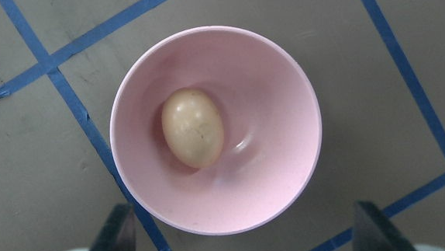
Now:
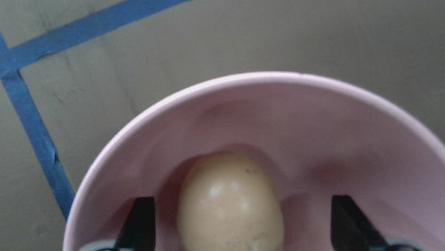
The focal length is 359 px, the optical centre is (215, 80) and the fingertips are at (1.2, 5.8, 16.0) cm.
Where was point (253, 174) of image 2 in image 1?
[197, 95]
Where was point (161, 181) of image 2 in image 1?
[151, 116]
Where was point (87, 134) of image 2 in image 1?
[105, 97]
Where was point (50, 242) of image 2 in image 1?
[91, 172]
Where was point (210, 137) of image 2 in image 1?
[173, 84]
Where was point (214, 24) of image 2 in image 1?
[168, 19]
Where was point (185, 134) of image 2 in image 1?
[159, 80]
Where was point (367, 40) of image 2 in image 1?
[255, 13]
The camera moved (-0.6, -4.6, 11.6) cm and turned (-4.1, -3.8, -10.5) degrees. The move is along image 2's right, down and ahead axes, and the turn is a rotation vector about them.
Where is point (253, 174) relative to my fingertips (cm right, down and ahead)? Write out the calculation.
Match in image 1: (197, 95)
Lens distortion: small
With the camera's turn undone = (197, 95) rotated by (4.1, 3.8, 10.5) degrees = (221, 68)
Parallax in y = 68 − 174 = -106 px
Pixels from centre = 68 − 80 = -12 px
Depth = (focal length × move down − pixels from centre × move ahead) ÷ parallax = (359 × (-4.6) − (-12) × 11.6) ÷ (-106) = (-1651.4 − (-139.2)) ÷ (-106) = -1512.2 ÷ (-106) = 14.3 cm
Right of the camera = (x − centre x) × depth ÷ focal length = (253 − 215) × 14.3 ÷ 359 = 1.5 cm
Down from the camera = (y − centre y) × depth ÷ focal length = (174 − 80) × 14.3 ÷ 359 = 3.7 cm
From the fingertips = (right, down, depth) − fingertips = (1.5, 3.7, 14.3) − (1.2, 5.8, 16.0) = (0.3, -2.1, -1.7) cm
Between the fingers? no
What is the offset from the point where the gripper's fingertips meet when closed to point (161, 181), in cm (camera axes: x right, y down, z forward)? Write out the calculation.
Match in image 1: (151, 116)
Lens distortion: small
With the camera's turn undone = (151, 116) rotated by (4.1, 3.8, 10.5) degrees = (172, 80)
Parallax in y = 80 − 181 = -101 px
Pixels from centre = 80 − 80 = 0 px
Depth = (focal length × move down − pixels from centre × move ahead) ÷ parallax = (359 × (-4.6) − 0 × 11.6) ÷ (-101) = (-1651.4 − 0) ÷ (-101) = -1651.4 ÷ (-101) = 16.4 cm
Right of the camera = (x − centre x) × depth ÷ focal length = (161 − 215) × 16.4 ÷ 359 = -2.5 cm
Down from the camera = (y − centre y) × depth ÷ focal length = (181 − 80) × 16.4 ÷ 359 = 4.6 cm
From the fingertips = (right, down, depth) − fingertips = (-2.5, 4.6, 16.4) − (1.2, 5.8, 16.0) = (-3.7, -1.2, 0.4) cm
Between the fingers? maybe
